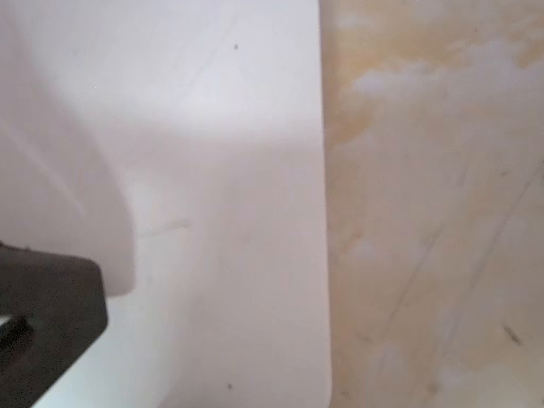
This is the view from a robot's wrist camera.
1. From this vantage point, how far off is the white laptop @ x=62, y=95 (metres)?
Around 0.08 metres.
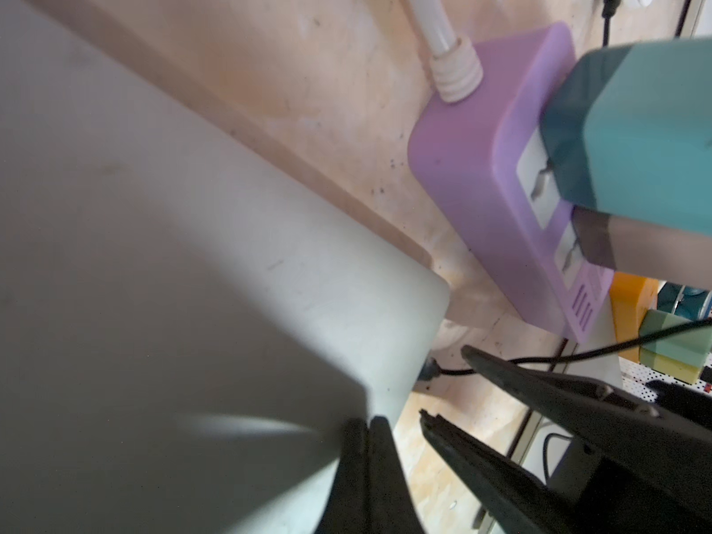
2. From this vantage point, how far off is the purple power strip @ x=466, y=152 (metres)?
Around 0.08 metres.
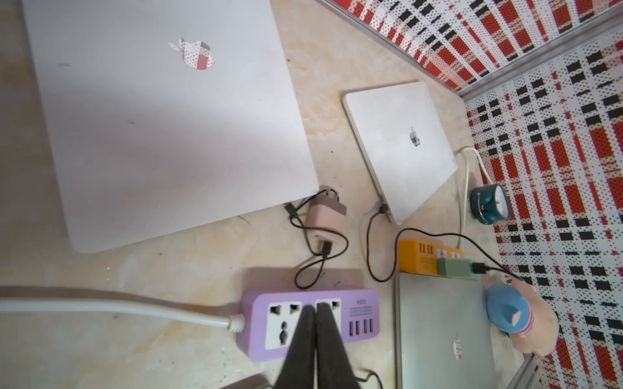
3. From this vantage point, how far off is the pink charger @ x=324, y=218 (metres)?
Around 0.25 metres.
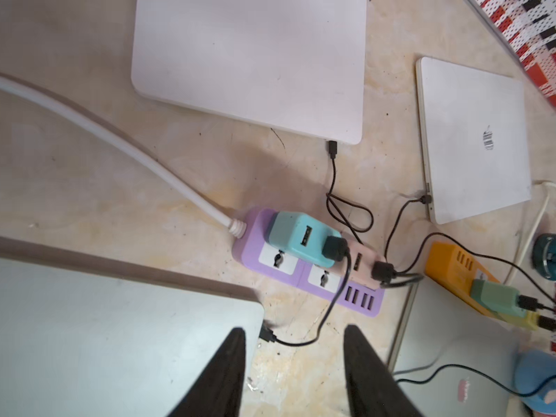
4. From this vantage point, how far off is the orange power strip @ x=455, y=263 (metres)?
Around 0.29 metres.
